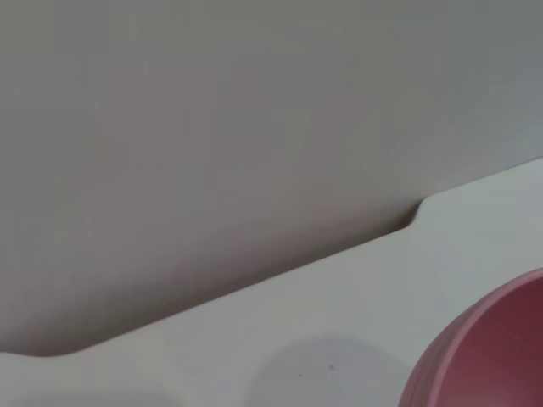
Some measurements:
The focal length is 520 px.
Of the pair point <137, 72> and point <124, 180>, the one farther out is point <124, 180>.
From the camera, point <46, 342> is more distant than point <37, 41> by 13.7 cm.
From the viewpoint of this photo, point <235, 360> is 34.1 cm away.
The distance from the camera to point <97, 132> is 24.9 cm.
